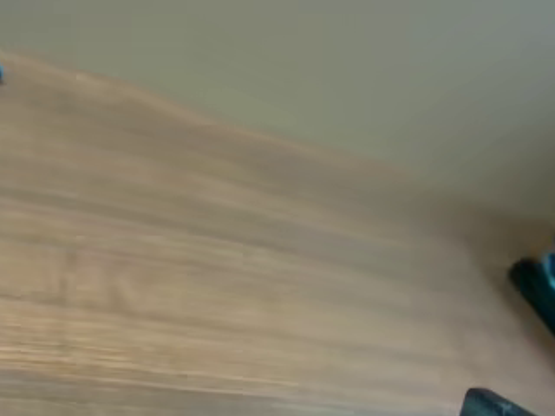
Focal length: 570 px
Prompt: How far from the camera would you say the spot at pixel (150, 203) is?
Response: 0.464 metres

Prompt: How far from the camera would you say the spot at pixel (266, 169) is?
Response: 0.626 metres

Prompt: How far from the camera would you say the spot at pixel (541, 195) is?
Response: 0.946 metres

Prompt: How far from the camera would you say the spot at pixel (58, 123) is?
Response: 0.484 metres

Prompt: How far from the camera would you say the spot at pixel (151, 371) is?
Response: 0.331 metres

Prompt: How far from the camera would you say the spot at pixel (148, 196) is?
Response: 0.470 metres

